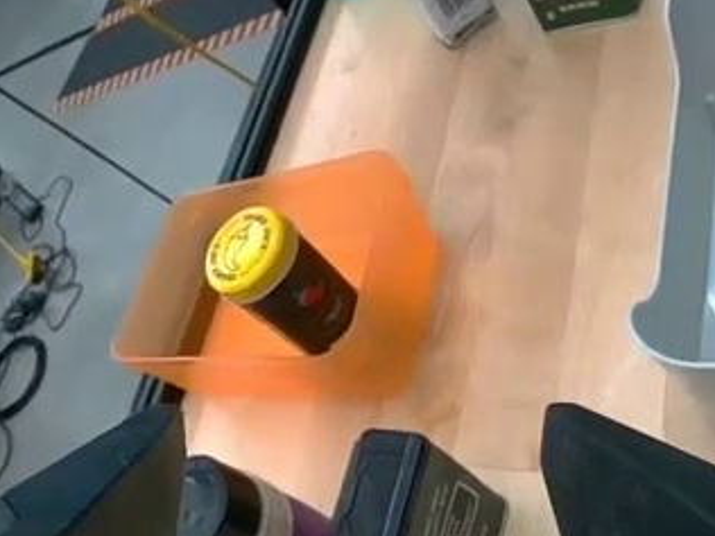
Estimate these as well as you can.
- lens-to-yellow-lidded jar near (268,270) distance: 34.1 centimetres
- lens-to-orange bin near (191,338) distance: 50.1 centimetres
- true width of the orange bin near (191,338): 13.4 centimetres
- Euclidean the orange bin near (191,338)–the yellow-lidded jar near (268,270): 17.3 centimetres
